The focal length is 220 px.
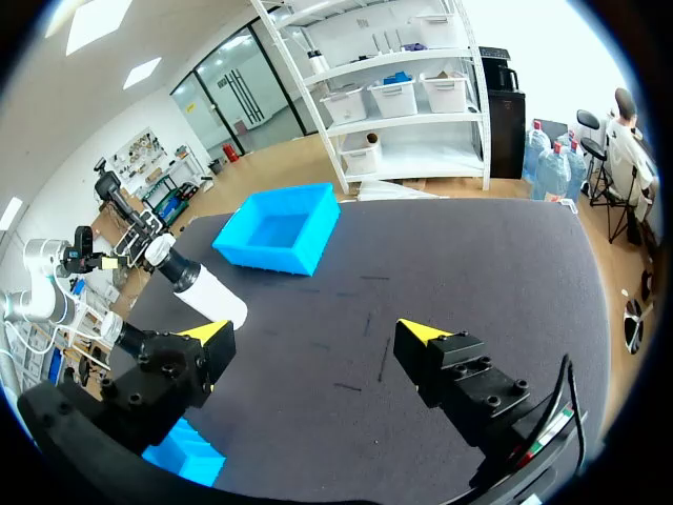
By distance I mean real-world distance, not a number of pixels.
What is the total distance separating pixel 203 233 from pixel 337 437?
0.703 metres

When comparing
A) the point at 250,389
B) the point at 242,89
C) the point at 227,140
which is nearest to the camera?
the point at 250,389

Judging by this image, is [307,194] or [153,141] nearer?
[307,194]

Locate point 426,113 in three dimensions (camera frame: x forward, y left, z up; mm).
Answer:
(1060, -613, 801)

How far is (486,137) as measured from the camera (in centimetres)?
95.5

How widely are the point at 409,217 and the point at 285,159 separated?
298.2cm

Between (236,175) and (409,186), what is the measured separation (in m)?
3.025

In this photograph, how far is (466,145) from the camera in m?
1.368

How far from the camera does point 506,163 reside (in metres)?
1.068

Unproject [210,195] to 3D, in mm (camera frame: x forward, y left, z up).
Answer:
(3370, 1927, 869)

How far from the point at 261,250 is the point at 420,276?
257 mm

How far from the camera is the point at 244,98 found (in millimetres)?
3131

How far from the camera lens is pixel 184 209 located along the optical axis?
353.5 centimetres

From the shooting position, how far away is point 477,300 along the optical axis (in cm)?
23.4

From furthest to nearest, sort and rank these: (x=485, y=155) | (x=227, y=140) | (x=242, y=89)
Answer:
(x=227, y=140) → (x=242, y=89) → (x=485, y=155)

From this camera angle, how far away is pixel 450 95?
2.888 feet

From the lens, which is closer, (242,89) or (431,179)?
(431,179)

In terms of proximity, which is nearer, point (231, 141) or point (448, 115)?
point (448, 115)

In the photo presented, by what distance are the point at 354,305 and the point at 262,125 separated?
162.45 inches

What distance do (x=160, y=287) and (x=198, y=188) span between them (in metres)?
4.168

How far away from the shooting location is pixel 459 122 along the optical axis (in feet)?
4.216

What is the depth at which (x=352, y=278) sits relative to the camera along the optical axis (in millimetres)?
339

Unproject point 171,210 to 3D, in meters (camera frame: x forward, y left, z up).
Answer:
(3.346, 2.784, 0.646)
